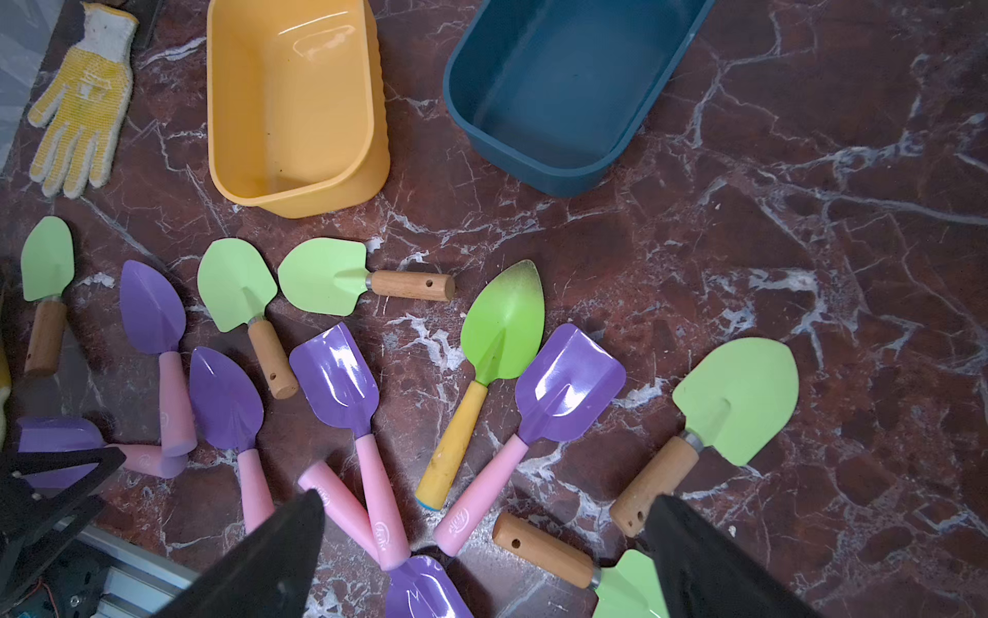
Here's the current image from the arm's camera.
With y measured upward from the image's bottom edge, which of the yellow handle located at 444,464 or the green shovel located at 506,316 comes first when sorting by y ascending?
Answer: the yellow handle
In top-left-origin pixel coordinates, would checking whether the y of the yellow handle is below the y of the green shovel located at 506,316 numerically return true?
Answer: no
